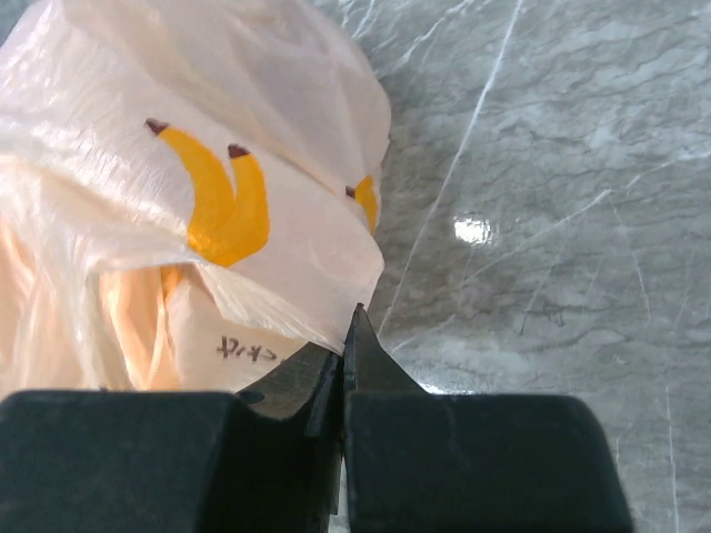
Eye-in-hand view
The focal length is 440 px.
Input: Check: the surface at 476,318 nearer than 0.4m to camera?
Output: yes
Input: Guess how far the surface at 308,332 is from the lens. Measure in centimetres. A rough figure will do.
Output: 13cm
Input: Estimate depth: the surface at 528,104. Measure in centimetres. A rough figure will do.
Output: 24cm
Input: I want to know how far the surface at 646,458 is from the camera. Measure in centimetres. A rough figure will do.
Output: 21cm
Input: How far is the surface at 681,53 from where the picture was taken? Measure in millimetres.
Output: 215mm
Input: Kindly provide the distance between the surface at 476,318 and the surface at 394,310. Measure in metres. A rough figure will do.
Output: 0.05m
